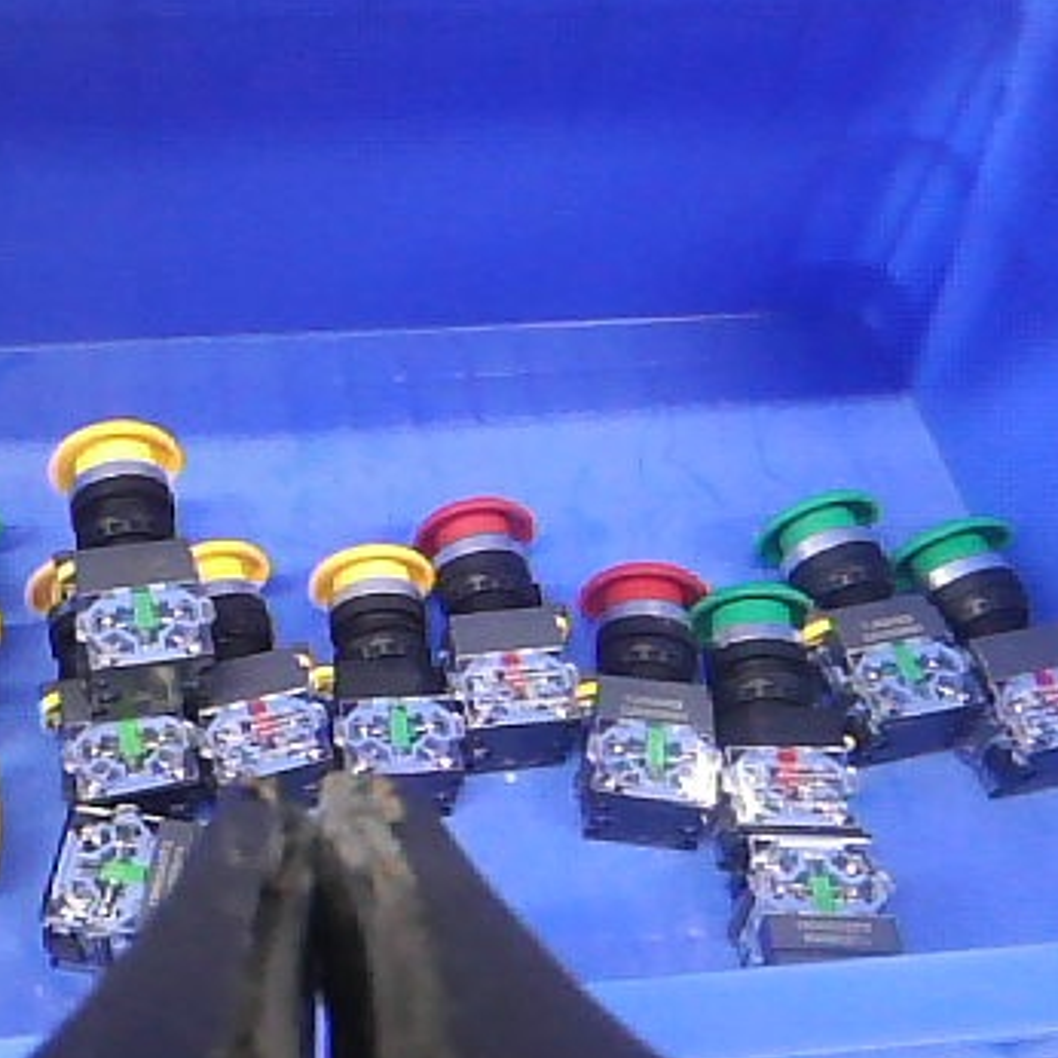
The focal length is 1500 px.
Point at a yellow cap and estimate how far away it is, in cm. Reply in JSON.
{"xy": [120, 438], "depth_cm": 42.5}
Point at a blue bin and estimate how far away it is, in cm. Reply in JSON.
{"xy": [658, 209], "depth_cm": 50.8}
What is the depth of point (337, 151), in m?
0.473
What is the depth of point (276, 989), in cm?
9.7
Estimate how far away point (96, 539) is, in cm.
41.2
